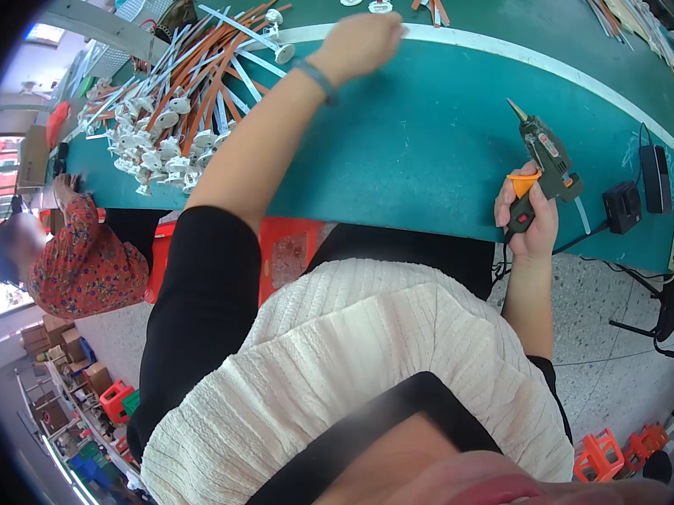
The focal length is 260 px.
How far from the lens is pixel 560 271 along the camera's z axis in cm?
85.2

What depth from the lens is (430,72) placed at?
28.8 cm

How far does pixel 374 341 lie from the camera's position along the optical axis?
0.593 ft

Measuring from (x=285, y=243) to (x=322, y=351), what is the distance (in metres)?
1.03

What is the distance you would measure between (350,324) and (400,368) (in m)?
0.05

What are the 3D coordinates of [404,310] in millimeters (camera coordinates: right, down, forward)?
(59, 51, 219)

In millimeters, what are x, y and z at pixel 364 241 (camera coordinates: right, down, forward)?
(55, -22, 524)

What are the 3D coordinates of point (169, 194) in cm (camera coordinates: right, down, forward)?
(-33.8, -11.4, 43.3)

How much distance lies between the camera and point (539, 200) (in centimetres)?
20.6

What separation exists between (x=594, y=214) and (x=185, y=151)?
616mm

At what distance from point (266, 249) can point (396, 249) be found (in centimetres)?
38.2

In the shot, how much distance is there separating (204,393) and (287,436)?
5.4 cm

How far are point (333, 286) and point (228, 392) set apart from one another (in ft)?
0.40

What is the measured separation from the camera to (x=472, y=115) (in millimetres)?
285

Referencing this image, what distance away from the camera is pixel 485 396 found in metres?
0.16

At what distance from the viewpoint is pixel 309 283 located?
218mm

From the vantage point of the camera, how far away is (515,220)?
0.25 m

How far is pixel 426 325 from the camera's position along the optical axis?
8.39 inches
